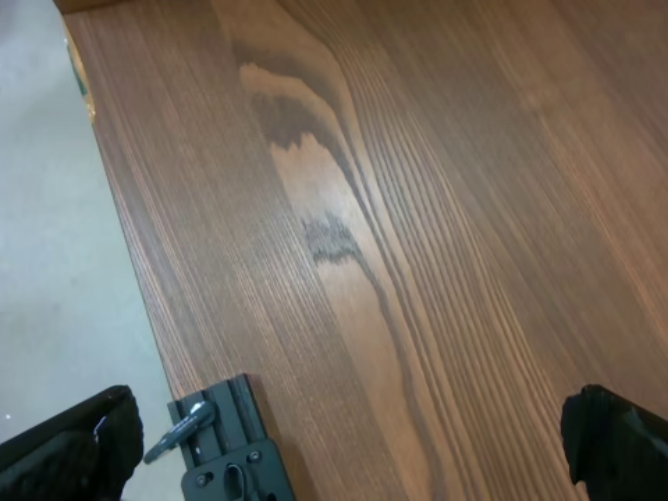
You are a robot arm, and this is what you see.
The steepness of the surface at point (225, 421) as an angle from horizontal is 4°.
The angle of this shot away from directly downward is 19°.
